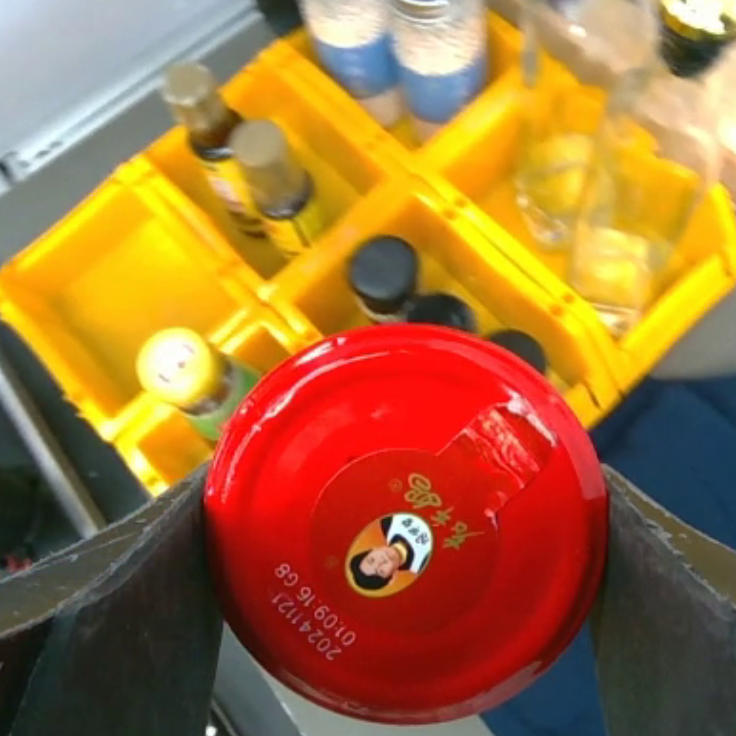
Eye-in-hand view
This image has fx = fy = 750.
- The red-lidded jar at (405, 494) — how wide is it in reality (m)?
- 0.063 m, roughly.
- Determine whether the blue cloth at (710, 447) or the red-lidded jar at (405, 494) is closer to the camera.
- It's the red-lidded jar.
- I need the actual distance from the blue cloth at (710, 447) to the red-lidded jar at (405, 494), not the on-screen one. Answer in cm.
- Around 37.2 cm, point to point.
